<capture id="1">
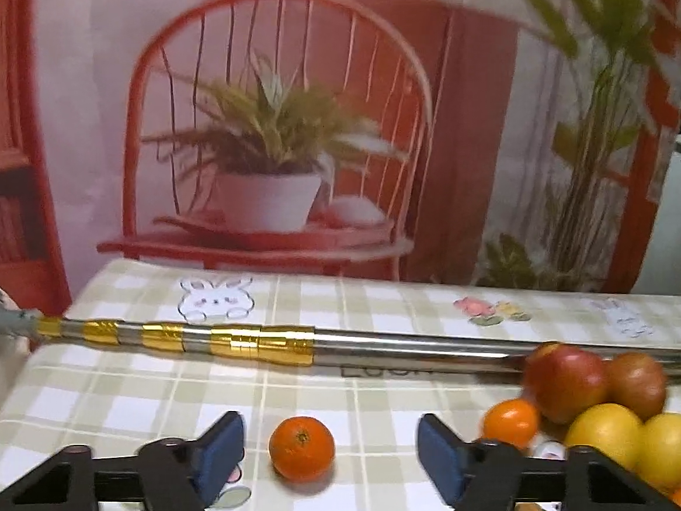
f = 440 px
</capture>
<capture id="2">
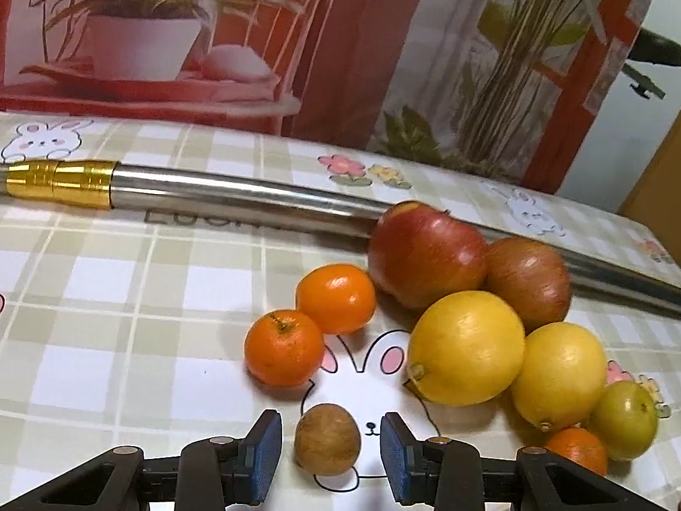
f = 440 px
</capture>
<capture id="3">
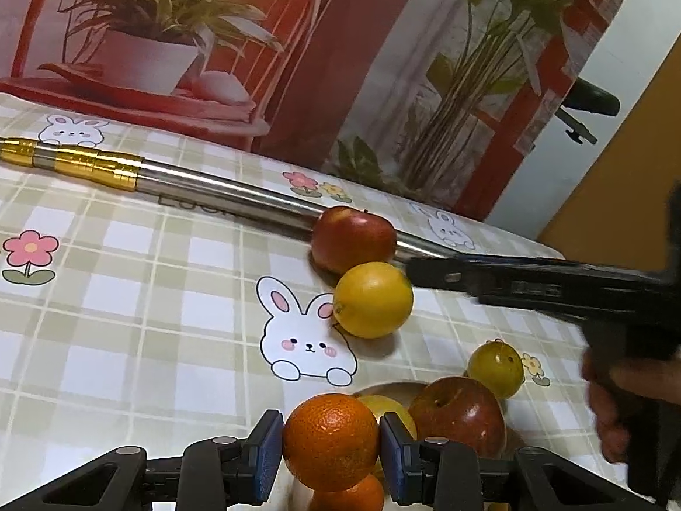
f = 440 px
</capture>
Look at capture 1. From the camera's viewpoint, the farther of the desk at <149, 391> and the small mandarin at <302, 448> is the desk.
